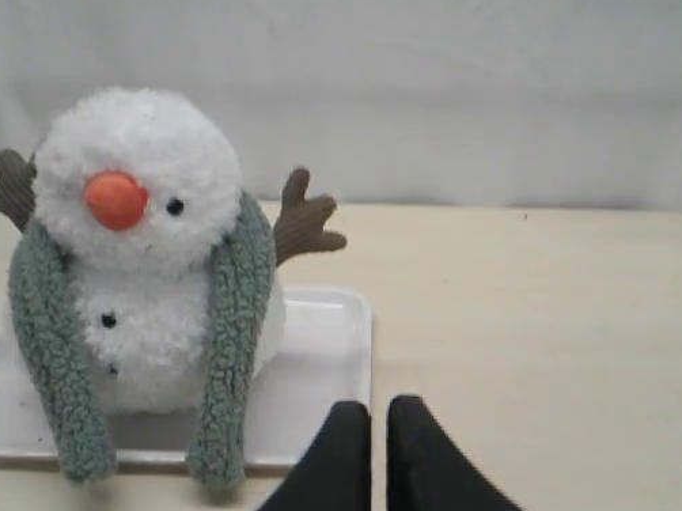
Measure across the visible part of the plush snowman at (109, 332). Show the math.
True size ~ 18.8 cm
Edges: (57, 453), (205, 114)
Apparent size = sqrt((205 - 57)**2 + (453 - 114)**2) = 370 px
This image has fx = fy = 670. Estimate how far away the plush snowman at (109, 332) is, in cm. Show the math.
Distance from the camera = focal length * true size / apparent size = 670 * 18.8 / 370 = 34.0 cm
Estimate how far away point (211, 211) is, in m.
0.343
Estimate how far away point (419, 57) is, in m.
0.634
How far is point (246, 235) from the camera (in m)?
0.368
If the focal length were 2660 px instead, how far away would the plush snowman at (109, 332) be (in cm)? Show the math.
Distance from the camera = focal length * true size / apparent size = 2660 * 18.8 / 370 = 135.2 cm
